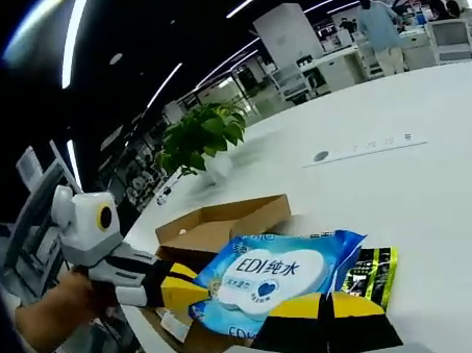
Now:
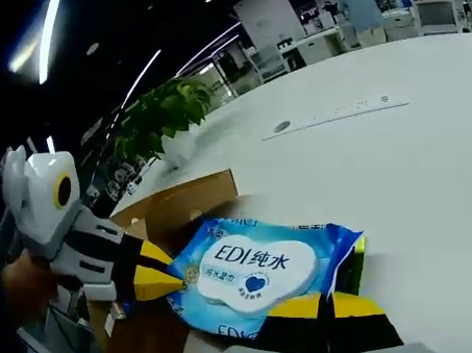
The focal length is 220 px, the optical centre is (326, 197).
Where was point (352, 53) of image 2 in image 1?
[374, 82]
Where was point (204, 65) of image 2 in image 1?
[224, 78]
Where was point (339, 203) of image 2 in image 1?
[376, 224]
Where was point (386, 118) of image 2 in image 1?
[409, 155]
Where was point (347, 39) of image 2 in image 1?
[366, 58]
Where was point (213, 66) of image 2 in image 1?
[232, 79]
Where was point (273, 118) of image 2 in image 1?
[308, 145]
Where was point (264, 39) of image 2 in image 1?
[283, 55]
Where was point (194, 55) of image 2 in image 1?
[214, 69]
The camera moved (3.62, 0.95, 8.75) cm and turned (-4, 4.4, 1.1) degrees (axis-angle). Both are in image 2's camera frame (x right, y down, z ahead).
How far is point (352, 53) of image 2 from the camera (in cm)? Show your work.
In image 1: (374, 82)
Lens distortion: too large to triangulate
Estimated depth ≈ 70.9 cm
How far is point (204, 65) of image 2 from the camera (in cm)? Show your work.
In image 1: (224, 78)
Lens distortion: too large to triangulate
Estimated depth ≈ 460.8 cm
